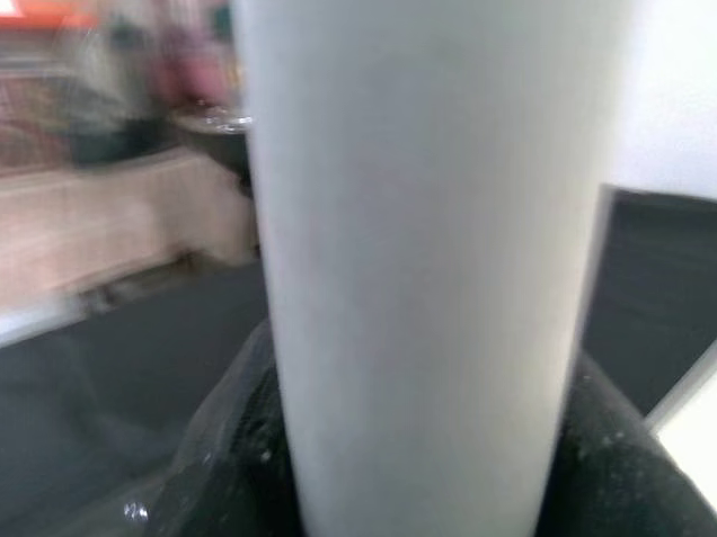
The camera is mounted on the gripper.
- Which one is closer to the lens, the spot at (571,222) or the spot at (142,103), in this image?
- The spot at (571,222)
- Which one is closer to the lens, the spot at (67,421) or the spot at (462,176), in this image?
- The spot at (462,176)
- Which one is closer to the lens, the spot at (336,480) or the spot at (93,420), in this image?
- The spot at (336,480)
